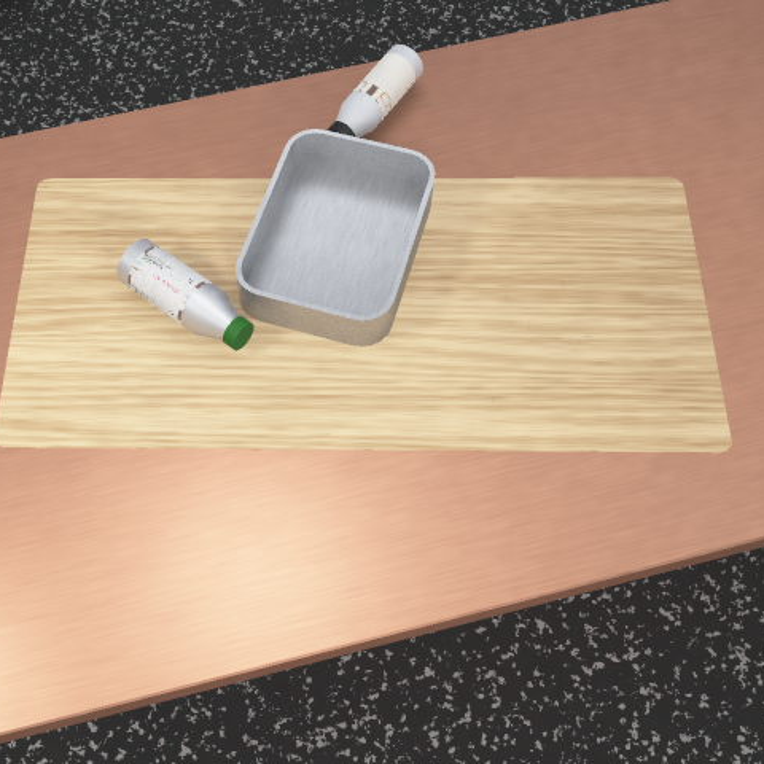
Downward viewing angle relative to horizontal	62°
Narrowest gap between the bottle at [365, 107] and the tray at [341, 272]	0.7 centimeters
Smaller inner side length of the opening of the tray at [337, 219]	14.3 centimeters
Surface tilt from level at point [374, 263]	0°
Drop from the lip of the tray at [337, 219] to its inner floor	4.2 centimeters
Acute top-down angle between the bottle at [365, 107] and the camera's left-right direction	57°
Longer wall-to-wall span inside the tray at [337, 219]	19.7 centimeters
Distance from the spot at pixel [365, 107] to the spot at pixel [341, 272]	18.6 centimeters
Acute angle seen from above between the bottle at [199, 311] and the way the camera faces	57°
